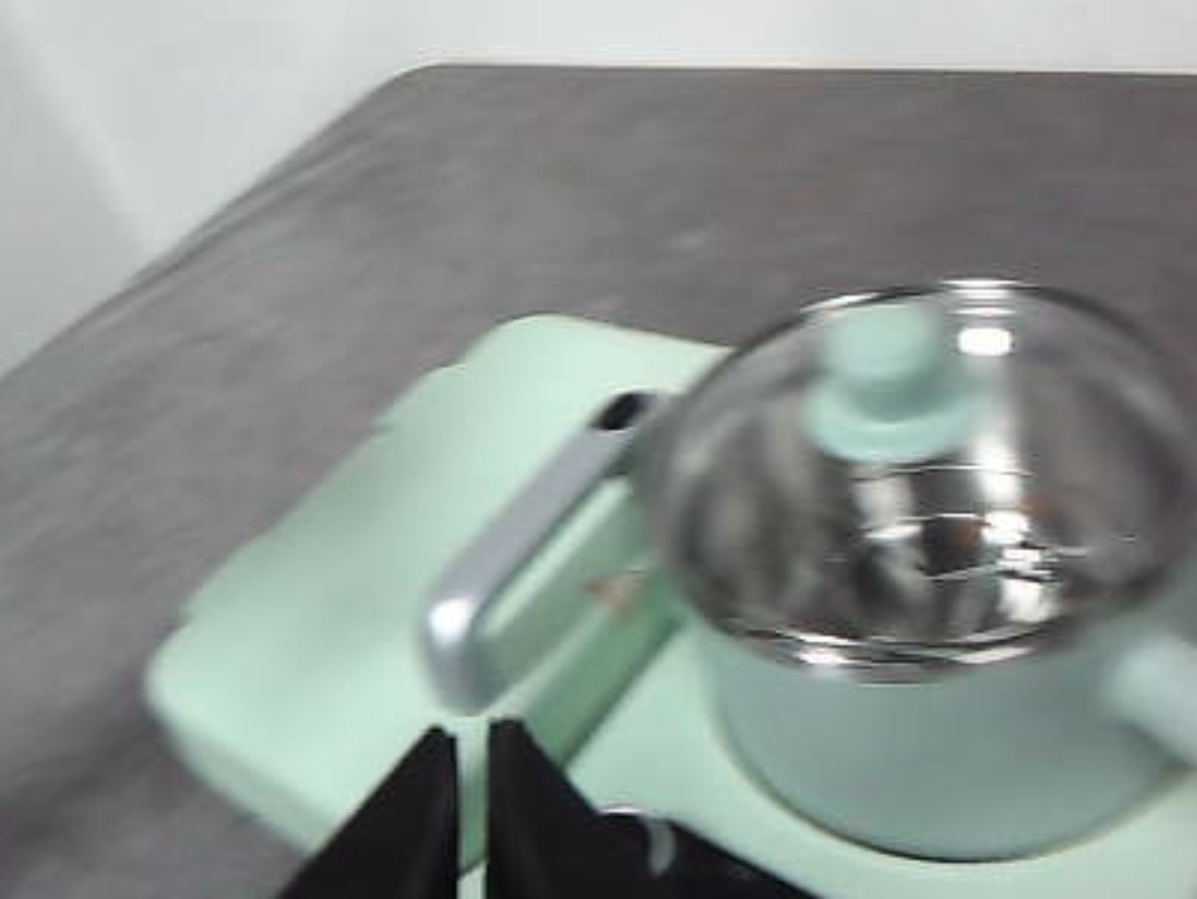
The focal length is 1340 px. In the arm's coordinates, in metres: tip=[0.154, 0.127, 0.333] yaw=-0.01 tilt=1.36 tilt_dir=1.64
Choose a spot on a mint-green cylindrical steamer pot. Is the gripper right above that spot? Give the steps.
Mint-green cylindrical steamer pot: at (929, 503)
Where the gripper would land: below the image
Gap right in the image: about 0.077 m
Gap up in the image: about 0.226 m
Image right, in the arm's axes = (cos(yaw), sin(yaw)) = (cos(-0.01), sin(-0.01)) = (1.000, -0.010)
Image up, in the arm's axes = (-sin(yaw), cos(yaw)) = (0.010, 1.000)
Move = gap right * image right + gap up * image up = 0.077 * (1.000, -0.010) + 0.226 * (0.010, 1.000) = (0.079, 0.225) m
Goal = tip + move = (0.154, 0.127) + (0.079, 0.225) = (0.233, 0.352) m
Length of the move = sqrt(0.079^2 + 0.225^2) = 0.238 m
Lined up (within 0.02 m)? 0.238 >= 0.02, so no
